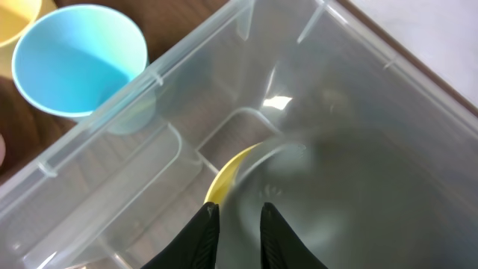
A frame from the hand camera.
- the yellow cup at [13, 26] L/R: left
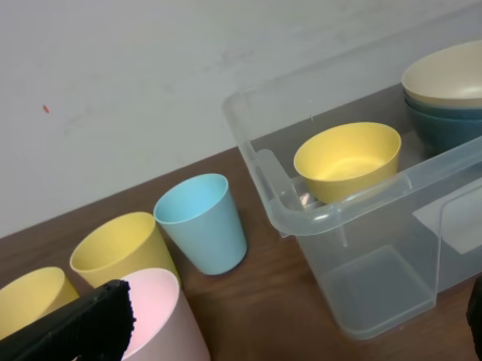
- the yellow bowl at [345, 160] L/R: right
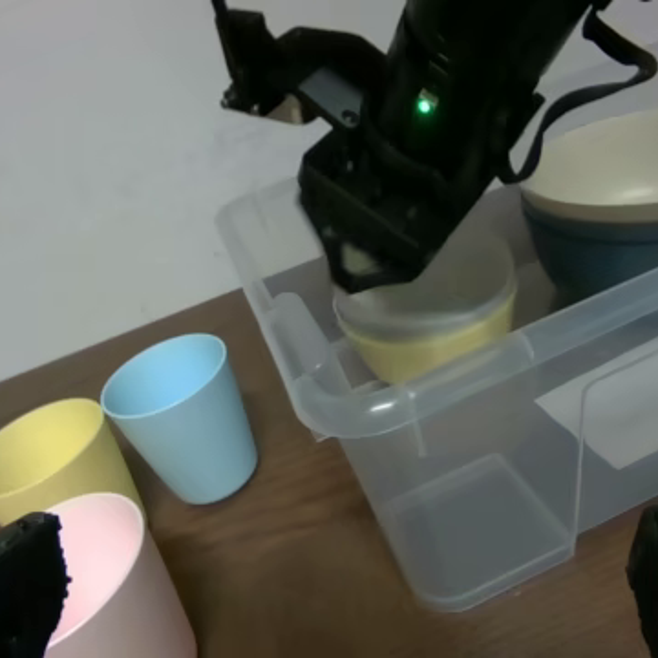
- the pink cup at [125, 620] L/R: left
